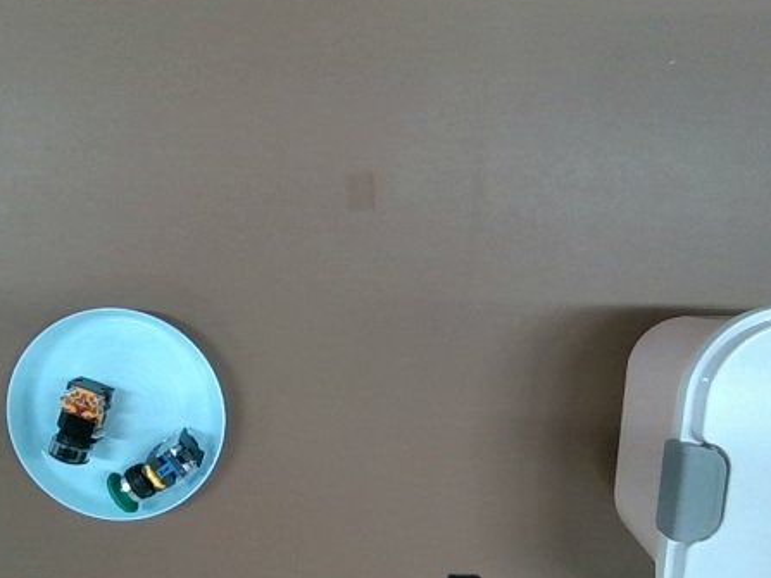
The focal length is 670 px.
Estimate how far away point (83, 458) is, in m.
0.56
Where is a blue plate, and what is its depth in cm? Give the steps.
Location: (42, 439)
Opposite edges: (38, 336), (194, 492)
Apparent span = √((194 − 38)² + (492 − 336)²) = 221 px
True span ≈ 18.5 cm
Depth = focal length × true span ÷ apparent span = 670 × 18.5 ÷ 221 = 56.1 cm
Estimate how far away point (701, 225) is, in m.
0.54
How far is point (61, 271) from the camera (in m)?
0.56
